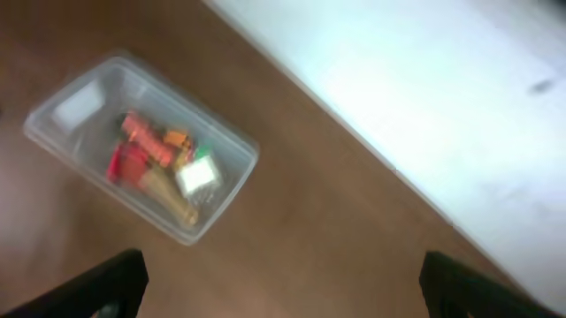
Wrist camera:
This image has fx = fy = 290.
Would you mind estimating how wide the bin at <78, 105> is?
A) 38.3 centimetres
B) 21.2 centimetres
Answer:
B
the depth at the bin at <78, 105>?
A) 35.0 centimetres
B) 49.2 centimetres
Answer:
B
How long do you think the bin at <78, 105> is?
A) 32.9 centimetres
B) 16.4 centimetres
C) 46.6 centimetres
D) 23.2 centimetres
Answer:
A
